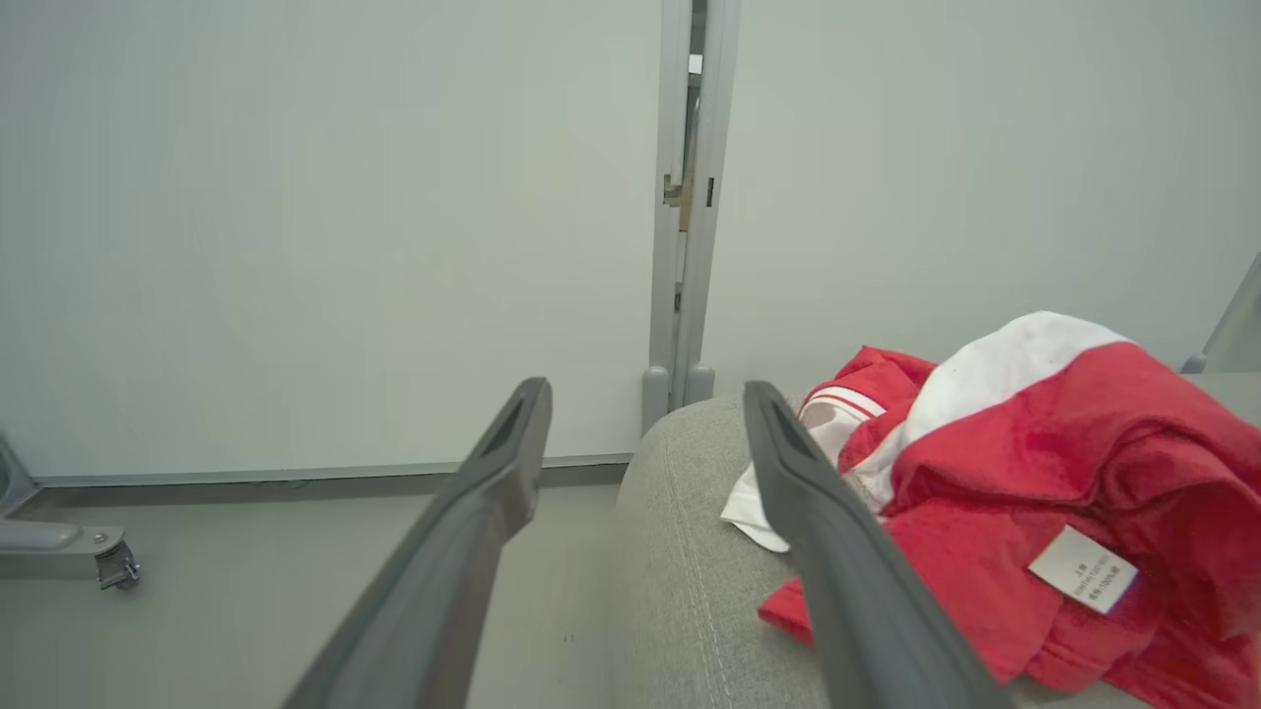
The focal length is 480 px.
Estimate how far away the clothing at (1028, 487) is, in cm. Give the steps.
True size ~ 15.8 cm
Edges: (1028, 315), (1028, 676)
Size in pixels = 676 - 315 = 361 px
Depth = focal length * true size / size in pixels = 480 * 15.8 / 361 = 21.0 cm
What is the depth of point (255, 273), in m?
0.588
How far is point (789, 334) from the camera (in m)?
0.716
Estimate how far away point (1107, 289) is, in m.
0.739
